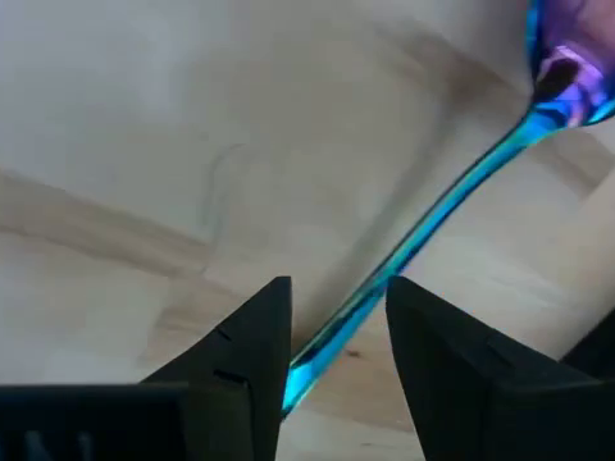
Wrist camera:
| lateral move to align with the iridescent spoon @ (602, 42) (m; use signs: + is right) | +0.06 |
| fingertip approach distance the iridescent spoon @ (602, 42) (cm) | 1 |
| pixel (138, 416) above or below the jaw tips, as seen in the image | below |
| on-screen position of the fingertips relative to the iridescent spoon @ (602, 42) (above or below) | below |
